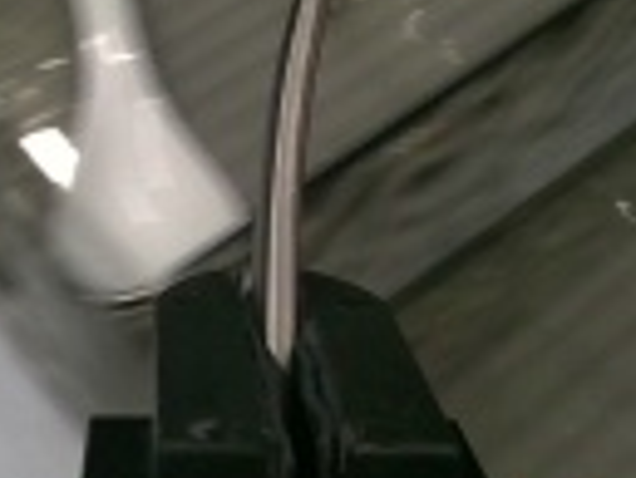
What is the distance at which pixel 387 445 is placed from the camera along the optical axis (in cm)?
7.5

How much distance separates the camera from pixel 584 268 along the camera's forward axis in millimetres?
270

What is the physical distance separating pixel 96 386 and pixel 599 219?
0.133m

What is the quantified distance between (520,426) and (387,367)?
16.7 cm

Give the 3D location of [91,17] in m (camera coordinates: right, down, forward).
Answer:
(-0.061, -0.059, 0.281)

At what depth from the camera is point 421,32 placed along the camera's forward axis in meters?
0.305

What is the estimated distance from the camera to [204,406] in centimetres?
8.0

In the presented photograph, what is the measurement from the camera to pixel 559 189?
28.1cm

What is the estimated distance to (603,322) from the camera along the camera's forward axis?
0.263 metres

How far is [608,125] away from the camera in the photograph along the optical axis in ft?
0.960

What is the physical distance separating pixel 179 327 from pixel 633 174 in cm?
21.6

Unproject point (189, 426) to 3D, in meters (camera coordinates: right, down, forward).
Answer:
(-0.009, 0.014, 0.077)

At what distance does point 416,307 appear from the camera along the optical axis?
259mm

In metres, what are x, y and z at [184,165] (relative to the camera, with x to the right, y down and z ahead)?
(-0.033, -0.018, 0.258)

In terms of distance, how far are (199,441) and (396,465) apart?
1.4cm

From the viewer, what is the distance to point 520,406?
0.248m
